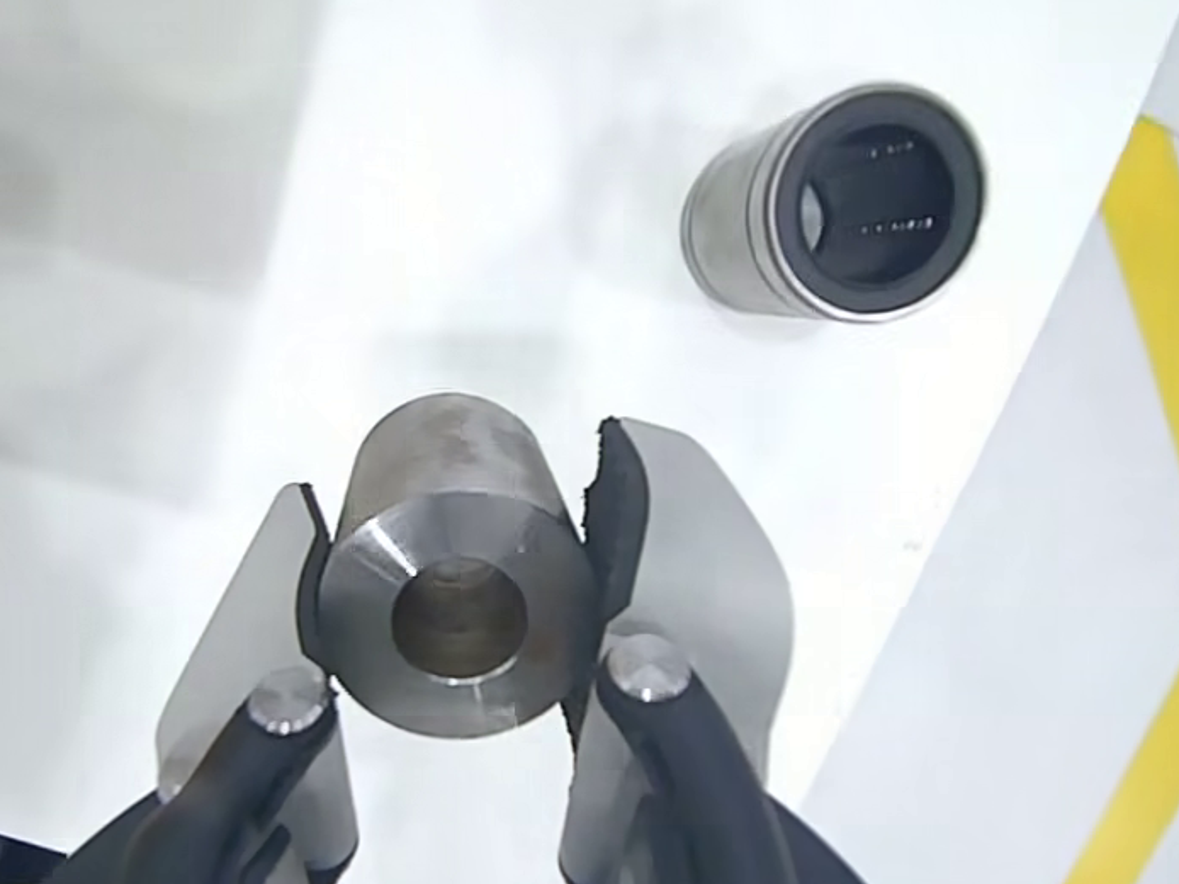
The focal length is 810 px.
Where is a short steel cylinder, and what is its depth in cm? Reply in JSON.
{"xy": [850, 209], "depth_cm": 22.2}
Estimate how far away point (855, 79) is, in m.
0.230
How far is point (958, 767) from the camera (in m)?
0.971
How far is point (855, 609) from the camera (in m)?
0.273
